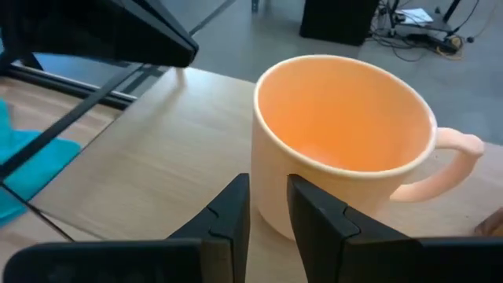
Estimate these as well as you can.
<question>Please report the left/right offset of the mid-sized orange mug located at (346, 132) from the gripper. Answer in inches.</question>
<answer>right: 2.0 in</answer>
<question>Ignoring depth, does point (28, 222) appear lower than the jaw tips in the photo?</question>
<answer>yes</answer>
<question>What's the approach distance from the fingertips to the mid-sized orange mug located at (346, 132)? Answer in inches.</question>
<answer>2.4 in</answer>
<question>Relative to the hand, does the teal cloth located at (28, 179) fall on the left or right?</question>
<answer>left</answer>
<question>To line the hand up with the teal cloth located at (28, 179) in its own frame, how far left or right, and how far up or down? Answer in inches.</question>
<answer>left: 12.1 in, then down: 4.4 in</answer>
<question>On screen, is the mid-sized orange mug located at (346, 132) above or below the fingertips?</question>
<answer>above</answer>
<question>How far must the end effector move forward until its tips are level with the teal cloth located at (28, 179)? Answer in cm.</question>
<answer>20.3 cm</answer>
